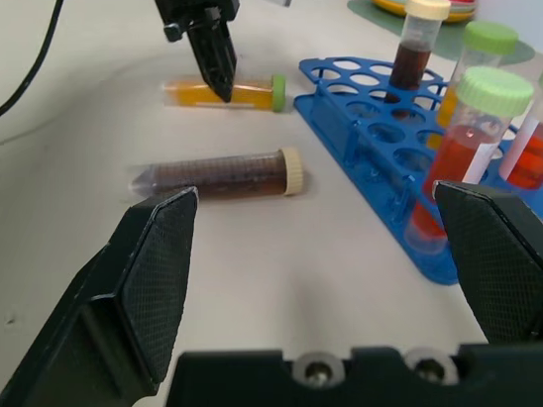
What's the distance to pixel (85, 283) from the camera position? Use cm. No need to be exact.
6 cm.
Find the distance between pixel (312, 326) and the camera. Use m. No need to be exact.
0.20 m.
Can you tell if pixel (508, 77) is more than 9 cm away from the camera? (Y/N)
Y.
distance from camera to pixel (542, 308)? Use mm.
62 mm.
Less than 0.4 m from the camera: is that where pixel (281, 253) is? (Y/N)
Y.
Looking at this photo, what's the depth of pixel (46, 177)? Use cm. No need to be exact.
27 cm.
